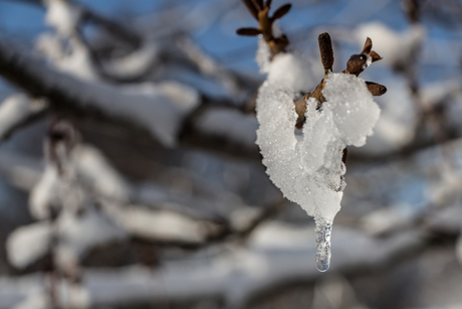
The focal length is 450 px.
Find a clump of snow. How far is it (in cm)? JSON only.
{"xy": [316, 142], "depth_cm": 15.1}
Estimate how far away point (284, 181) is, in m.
0.174
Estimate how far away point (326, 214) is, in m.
0.163
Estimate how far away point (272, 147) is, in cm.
17.8
